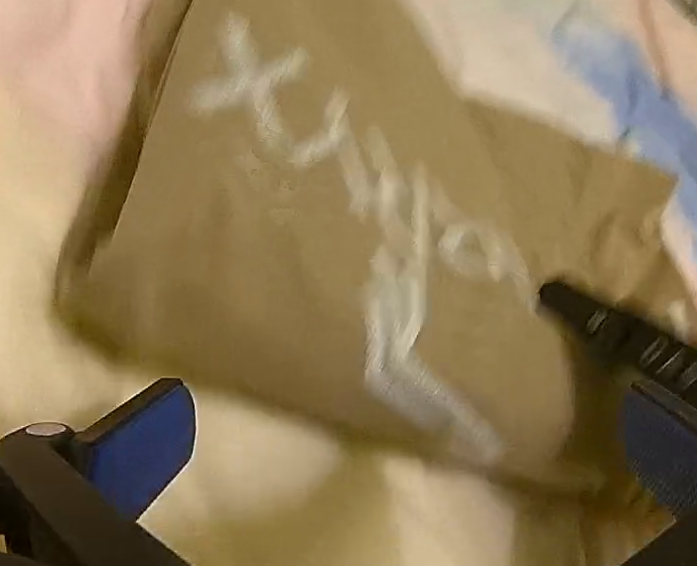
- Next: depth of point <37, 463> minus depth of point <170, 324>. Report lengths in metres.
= -0.088
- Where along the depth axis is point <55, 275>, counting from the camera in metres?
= 0.181
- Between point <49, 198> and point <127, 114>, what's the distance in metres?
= 0.041
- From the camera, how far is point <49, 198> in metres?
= 0.189
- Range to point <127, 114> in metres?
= 0.215
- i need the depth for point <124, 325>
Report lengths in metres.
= 0.175
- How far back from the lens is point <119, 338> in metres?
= 0.179
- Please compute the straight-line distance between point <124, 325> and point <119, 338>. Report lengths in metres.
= 0.005
